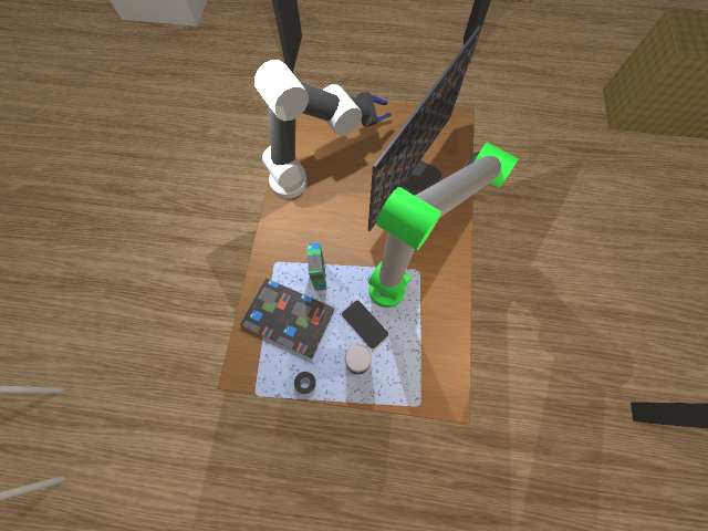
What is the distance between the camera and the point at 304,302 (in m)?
1.114

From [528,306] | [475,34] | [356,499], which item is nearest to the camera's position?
[475,34]

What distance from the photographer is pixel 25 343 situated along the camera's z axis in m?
1.748

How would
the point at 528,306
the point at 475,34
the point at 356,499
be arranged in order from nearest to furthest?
the point at 475,34 → the point at 356,499 → the point at 528,306

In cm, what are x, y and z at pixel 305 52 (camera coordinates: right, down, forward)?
(-32.8, -145.3, 242.8)

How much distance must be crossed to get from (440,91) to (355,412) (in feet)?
4.421

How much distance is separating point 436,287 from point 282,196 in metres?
0.612

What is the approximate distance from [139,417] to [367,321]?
4.150ft

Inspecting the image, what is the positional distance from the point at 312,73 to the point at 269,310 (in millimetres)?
1890

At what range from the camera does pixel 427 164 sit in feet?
4.272

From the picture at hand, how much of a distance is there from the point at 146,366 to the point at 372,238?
1304 mm

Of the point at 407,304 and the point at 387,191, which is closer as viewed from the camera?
the point at 387,191

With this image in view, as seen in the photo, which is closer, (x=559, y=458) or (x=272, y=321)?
(x=272, y=321)

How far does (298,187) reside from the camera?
4.068ft

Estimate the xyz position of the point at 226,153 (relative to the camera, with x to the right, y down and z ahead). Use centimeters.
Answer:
(-76.8, -67.5, 214.0)

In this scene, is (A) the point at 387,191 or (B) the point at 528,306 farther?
(B) the point at 528,306

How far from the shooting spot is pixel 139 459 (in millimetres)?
1570

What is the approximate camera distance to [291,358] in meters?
1.071

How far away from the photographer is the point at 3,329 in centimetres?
177.3

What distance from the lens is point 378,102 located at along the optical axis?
1.229 meters

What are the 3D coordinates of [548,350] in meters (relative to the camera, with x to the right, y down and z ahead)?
(0.944, 0.411, 1.730)

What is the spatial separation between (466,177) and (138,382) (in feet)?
5.636

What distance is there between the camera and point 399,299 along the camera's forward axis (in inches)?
43.25
